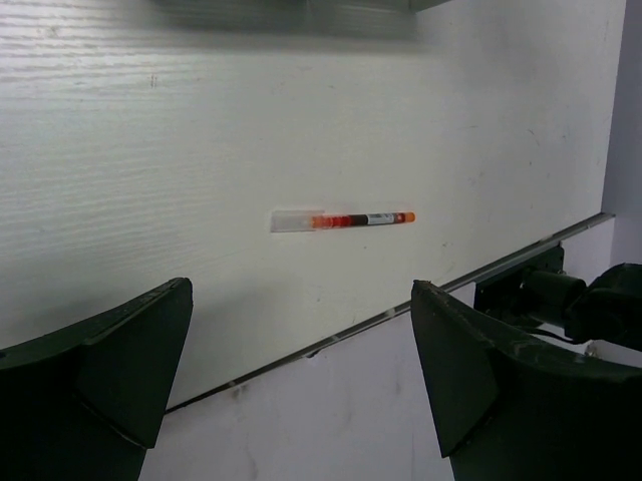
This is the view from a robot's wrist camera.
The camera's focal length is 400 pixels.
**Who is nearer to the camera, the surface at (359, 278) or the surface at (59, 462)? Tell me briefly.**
Going with the surface at (59, 462).

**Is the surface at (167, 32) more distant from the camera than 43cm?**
no

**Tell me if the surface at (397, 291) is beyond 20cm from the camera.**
yes

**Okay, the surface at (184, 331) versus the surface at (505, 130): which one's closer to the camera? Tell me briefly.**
The surface at (184, 331).

